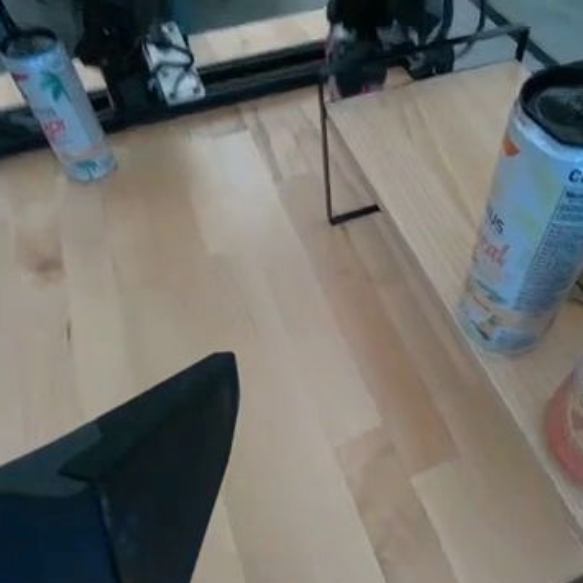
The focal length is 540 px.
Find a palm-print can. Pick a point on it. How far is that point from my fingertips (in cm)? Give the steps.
Where the fingertips would meet: pixel (412, 388), depth ≈ 10.9 cm
Palm-print can: pixel (36, 58), depth ≈ 49.4 cm
Forward = object depth - fingertip depth = 49.4 - 10.9 = 38.5 cm
Right of the fingertips ≈ -31.3 cm
Down from the fingertips ≈ -24.2 cm
Total distance = sqrt(forward^2 + right^2 + down^2) = sqrt(38.5^2 + (-31.3)^2 + (-24.2)^2) = 55.2 cm
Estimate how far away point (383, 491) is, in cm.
41.6
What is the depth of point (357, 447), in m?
0.438
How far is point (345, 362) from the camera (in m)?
0.483
